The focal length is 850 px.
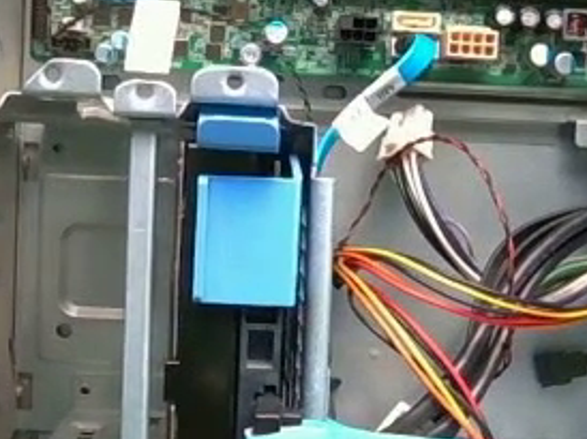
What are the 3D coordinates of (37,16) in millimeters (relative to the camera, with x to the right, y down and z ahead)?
(-91, -72, 296)

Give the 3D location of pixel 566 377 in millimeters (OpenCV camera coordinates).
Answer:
(107, 62, 335)

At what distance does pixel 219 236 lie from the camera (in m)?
0.170

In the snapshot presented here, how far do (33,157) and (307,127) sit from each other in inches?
6.89

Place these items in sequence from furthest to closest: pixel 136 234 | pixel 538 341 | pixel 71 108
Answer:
pixel 538 341, pixel 71 108, pixel 136 234

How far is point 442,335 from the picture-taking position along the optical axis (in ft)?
1.086

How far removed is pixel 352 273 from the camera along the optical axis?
0.919 ft

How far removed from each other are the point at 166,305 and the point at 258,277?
2.3 centimetres

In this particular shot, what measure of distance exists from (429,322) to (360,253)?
0.063 m

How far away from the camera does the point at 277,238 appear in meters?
0.171

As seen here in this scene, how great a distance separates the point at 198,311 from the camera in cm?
17.5

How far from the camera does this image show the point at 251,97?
6.58 inches

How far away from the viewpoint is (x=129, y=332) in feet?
0.572

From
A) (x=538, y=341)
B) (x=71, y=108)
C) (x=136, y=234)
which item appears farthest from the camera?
(x=538, y=341)

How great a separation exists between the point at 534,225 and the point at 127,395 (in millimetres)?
166

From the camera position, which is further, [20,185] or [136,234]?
[20,185]

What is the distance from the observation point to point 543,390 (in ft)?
1.116

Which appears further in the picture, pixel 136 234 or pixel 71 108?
pixel 71 108

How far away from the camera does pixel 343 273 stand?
28.3 cm

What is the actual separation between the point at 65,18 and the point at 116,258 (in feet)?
0.299

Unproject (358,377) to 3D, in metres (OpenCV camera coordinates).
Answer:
(0.025, 0.062, 0.336)

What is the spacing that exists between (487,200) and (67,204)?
161 mm
